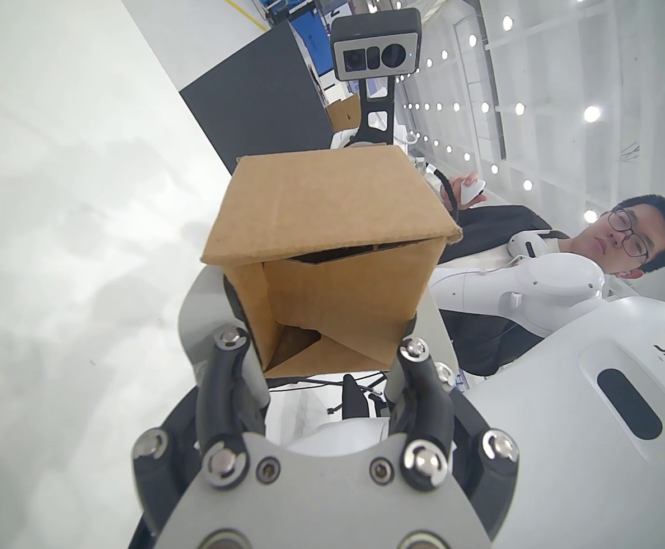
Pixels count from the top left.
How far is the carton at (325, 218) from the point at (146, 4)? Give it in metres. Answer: It's about 2.688 metres.
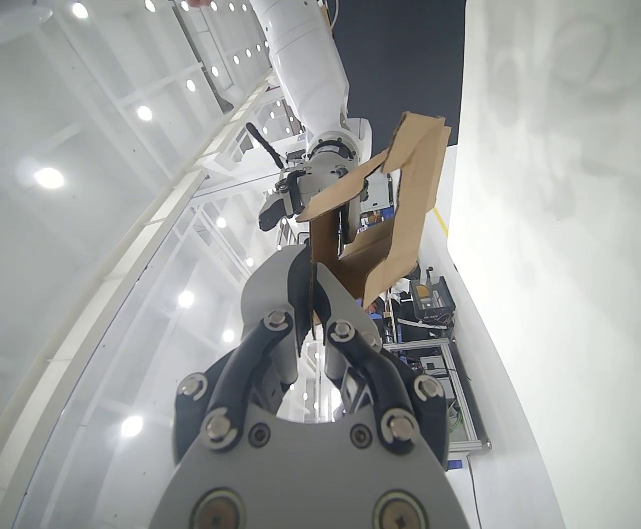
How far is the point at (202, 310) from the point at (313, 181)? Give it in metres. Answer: It's about 5.603 metres.
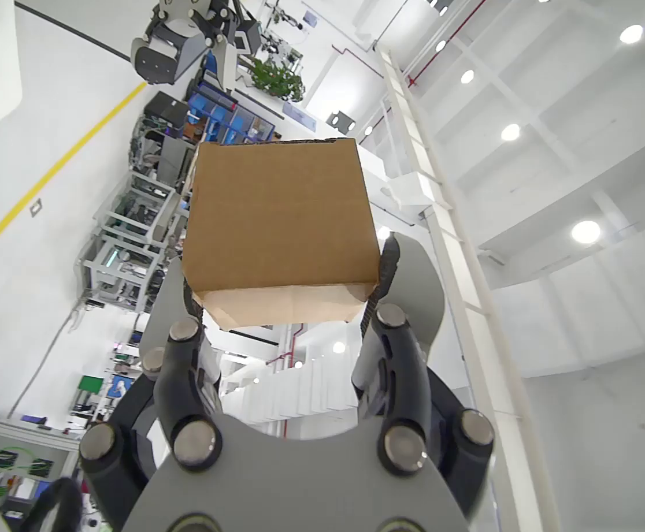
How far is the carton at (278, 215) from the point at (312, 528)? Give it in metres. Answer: It's about 0.095 metres.
